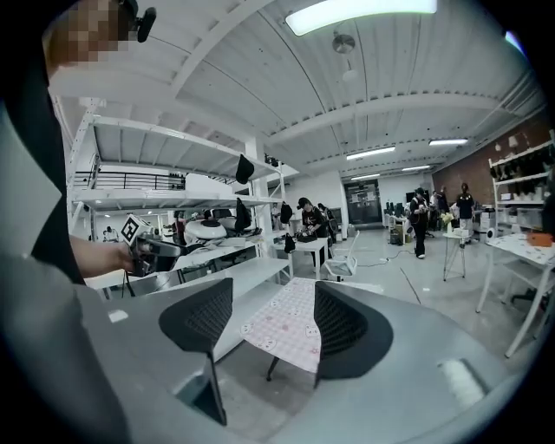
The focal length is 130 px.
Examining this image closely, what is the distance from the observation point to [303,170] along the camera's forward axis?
3729mm

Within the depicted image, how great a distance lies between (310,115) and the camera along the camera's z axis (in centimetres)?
182.3

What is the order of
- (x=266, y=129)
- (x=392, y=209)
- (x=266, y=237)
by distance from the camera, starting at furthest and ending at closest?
1. (x=392, y=209)
2. (x=266, y=129)
3. (x=266, y=237)

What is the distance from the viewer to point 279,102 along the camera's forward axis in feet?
4.990

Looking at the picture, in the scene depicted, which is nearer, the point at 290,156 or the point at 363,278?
the point at 363,278

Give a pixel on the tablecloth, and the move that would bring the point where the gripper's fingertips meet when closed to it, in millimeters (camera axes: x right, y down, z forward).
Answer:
(286, 326), offset (48, 502, 444)

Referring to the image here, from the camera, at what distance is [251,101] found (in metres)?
1.451

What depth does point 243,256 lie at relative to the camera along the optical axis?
6.787ft

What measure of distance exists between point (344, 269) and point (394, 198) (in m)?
4.527

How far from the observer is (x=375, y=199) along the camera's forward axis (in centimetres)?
421.4

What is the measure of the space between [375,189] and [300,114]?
4150mm

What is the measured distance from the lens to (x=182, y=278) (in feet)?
4.024

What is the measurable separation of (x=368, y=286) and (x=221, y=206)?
1.559m

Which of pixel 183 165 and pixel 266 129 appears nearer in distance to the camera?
pixel 183 165

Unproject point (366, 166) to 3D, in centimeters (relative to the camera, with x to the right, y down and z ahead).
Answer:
(318.1, -184.0, 402.6)

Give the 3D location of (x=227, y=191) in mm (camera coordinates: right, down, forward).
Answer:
(-1876, -979, 4581)

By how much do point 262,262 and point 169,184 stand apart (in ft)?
21.440

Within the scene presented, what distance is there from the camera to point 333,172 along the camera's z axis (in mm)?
4265
